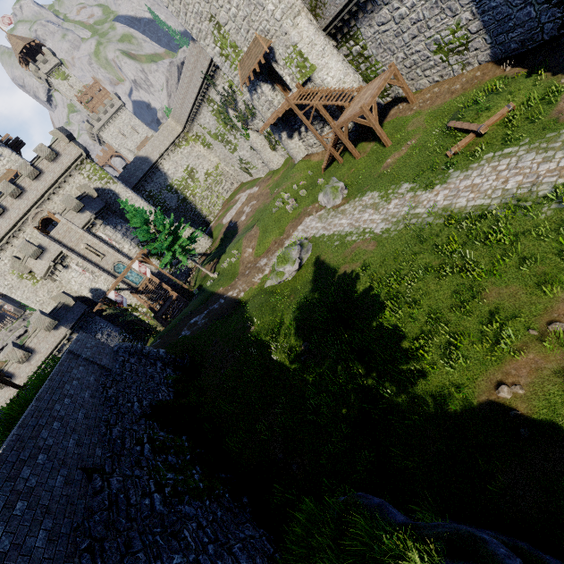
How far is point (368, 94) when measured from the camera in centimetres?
1908

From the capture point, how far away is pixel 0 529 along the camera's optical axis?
5122mm

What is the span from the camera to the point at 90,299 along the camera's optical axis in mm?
39244

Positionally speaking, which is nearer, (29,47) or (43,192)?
(43,192)

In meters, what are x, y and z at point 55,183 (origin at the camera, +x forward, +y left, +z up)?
(36.07, 28.53, 12.43)

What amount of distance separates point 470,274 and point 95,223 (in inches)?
1584

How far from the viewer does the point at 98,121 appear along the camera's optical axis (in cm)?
7205

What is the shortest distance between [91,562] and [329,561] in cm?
447

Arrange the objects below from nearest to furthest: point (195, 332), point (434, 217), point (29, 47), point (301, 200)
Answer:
1. point (434, 217)
2. point (195, 332)
3. point (301, 200)
4. point (29, 47)

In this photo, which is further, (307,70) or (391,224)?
(307,70)

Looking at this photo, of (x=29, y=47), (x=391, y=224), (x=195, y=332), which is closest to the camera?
(x=391, y=224)

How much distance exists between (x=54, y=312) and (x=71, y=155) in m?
20.2

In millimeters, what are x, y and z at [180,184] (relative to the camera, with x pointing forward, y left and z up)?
(50594, 18042, 17288)

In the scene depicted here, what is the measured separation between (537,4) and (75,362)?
25720 mm

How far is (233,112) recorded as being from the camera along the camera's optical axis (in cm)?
3767

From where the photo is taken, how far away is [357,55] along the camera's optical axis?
22022mm

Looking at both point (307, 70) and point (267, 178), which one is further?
point (267, 178)

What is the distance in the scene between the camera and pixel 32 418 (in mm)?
7977

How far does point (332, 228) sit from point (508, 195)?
387 inches

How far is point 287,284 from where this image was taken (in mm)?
18735

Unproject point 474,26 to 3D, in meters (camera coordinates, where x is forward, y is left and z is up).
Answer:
(14.97, -10.12, 13.46)

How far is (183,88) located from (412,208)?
128 feet

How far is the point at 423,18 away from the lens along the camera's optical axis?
53.8ft
